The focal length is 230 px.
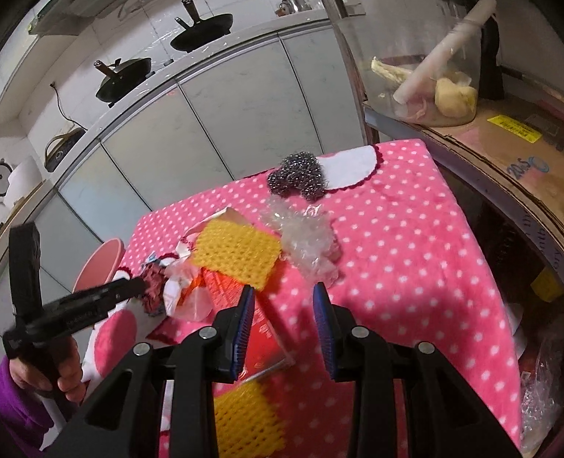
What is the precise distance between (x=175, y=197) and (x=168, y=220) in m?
0.61

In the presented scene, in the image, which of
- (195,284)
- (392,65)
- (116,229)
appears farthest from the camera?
(116,229)

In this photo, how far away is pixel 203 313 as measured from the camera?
0.614 ft

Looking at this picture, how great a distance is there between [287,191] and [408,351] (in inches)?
9.64

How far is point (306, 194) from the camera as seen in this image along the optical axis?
0.26 metres

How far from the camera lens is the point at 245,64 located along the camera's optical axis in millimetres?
634

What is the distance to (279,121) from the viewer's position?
31.75 inches

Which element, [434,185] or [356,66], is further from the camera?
[356,66]

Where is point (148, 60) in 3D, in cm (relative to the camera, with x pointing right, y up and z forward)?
(-63.1, 80.0, 69.8)

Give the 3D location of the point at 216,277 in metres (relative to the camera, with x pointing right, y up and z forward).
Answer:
(-0.061, -0.046, 0.203)

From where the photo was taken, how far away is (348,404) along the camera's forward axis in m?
0.11

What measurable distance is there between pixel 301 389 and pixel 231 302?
91 mm

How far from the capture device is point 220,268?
19.5 centimetres

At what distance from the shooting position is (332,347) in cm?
7.3

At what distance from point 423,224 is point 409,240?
0.078ft

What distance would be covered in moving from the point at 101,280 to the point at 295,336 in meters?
0.56

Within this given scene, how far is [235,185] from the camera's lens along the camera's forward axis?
335mm

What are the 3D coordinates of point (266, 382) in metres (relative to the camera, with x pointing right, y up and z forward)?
(-0.012, -0.118, 0.145)

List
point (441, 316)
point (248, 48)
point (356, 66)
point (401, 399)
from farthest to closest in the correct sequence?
point (248, 48)
point (356, 66)
point (441, 316)
point (401, 399)

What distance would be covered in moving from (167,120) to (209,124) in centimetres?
16.6

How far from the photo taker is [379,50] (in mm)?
261

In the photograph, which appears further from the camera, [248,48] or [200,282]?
[248,48]
